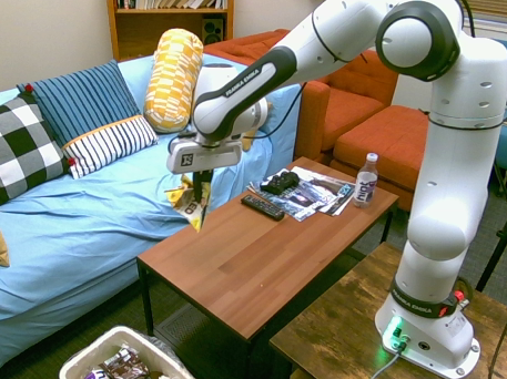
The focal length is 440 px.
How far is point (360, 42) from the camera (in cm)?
74.6
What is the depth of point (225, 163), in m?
1.118
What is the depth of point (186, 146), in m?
1.024
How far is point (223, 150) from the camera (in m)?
1.096
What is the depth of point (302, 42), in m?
0.770
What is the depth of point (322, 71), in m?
0.797
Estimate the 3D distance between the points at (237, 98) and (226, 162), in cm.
29.7
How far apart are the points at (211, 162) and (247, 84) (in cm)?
30.4
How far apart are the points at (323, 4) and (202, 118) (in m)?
0.301
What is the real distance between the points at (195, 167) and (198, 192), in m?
0.088
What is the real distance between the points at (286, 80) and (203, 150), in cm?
32.3
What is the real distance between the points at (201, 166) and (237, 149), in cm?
10.9
